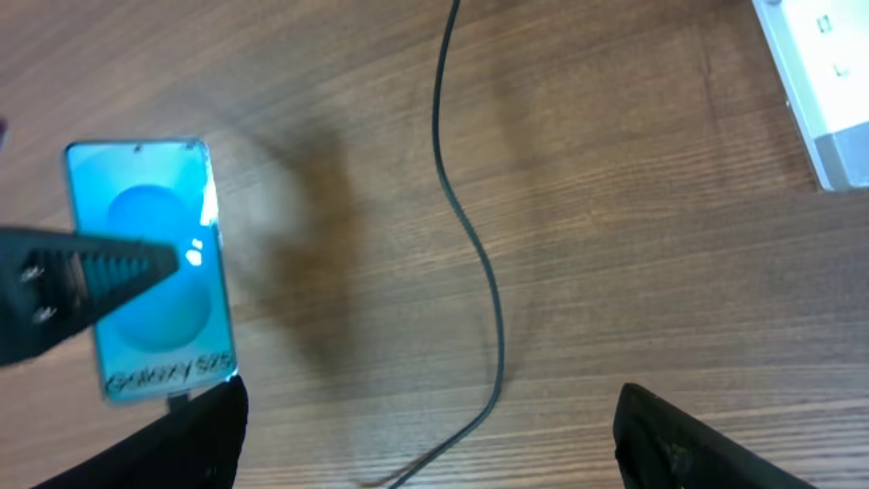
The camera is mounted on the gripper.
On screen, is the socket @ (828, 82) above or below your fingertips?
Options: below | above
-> above
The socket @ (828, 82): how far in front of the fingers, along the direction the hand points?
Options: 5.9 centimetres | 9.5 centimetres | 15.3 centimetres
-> 15.3 centimetres
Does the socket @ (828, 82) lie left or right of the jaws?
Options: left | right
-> right
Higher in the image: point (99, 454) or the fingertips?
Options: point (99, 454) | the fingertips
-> the fingertips
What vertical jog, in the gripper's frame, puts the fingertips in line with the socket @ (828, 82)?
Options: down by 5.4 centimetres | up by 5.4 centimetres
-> up by 5.4 centimetres
